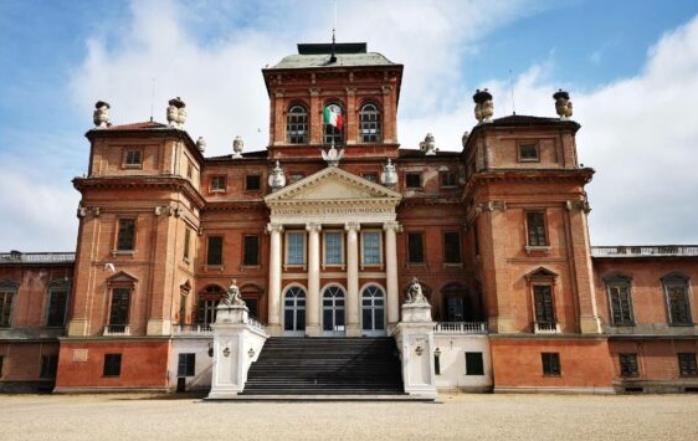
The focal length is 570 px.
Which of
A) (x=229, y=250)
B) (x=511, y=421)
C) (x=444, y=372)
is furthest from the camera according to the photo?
(x=229, y=250)

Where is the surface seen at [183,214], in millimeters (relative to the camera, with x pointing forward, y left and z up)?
(33475, 9750, 368)

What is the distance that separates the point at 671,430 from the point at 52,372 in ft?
103

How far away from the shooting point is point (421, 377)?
2487 cm

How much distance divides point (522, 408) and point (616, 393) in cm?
1282

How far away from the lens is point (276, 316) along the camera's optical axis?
34132mm

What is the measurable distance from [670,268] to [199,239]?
28211mm

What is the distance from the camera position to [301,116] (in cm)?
3929

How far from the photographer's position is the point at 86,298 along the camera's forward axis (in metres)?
31.3

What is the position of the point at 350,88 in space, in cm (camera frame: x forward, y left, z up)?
(3928, -12, 903)

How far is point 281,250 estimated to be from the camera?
35786mm

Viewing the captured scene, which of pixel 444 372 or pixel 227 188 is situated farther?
pixel 227 188

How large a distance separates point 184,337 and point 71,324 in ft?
20.5

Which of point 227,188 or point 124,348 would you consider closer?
point 124,348

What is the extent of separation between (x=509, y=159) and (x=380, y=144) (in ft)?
29.4

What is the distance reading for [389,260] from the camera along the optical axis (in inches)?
1379

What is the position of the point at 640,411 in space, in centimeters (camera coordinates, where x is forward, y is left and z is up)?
(1904, -947, -622)

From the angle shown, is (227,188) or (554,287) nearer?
(554,287)

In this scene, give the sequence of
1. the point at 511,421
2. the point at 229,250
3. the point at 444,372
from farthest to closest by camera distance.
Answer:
the point at 229,250 → the point at 444,372 → the point at 511,421

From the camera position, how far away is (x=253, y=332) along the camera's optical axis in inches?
1108

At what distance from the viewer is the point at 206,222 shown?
36873 mm

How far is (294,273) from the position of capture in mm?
35576

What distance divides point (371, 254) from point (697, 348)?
18649mm
